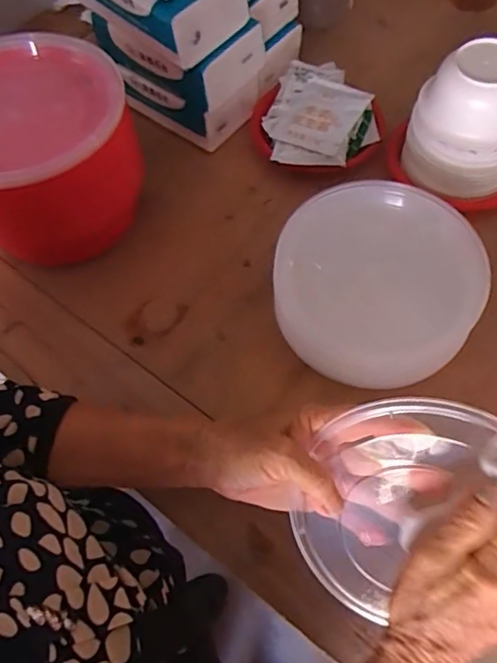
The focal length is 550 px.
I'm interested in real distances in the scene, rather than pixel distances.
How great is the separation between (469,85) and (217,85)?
0.797ft

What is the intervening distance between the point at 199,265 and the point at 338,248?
14.8 cm

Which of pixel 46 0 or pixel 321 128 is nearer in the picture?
pixel 321 128

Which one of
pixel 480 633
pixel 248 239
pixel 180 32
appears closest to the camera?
pixel 480 633

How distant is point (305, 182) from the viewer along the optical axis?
0.575m

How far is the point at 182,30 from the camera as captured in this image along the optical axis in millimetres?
485

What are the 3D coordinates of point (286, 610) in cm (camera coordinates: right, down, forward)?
(2.8, 20.0, 39.9)

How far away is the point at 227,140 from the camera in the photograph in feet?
2.025

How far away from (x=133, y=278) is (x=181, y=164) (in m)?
0.150

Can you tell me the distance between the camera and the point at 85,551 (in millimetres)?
352

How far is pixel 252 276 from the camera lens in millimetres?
534

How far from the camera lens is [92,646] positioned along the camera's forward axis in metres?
0.315

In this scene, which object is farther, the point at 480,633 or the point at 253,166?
the point at 253,166

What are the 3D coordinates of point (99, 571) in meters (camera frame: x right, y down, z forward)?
(-0.091, 0.147, 0.348)

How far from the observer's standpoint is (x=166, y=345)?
1.663 feet

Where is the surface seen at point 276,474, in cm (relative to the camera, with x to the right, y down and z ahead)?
(1.8, 8.7, 34.0)

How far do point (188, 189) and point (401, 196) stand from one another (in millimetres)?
231

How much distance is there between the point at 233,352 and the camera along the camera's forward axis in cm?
50.3

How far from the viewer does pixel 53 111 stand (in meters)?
0.482

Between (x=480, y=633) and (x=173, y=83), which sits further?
(x=173, y=83)

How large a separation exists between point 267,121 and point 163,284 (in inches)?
8.91

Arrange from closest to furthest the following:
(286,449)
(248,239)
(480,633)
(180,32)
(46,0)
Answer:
(480,633) < (286,449) < (180,32) < (248,239) < (46,0)

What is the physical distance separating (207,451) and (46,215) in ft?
0.781
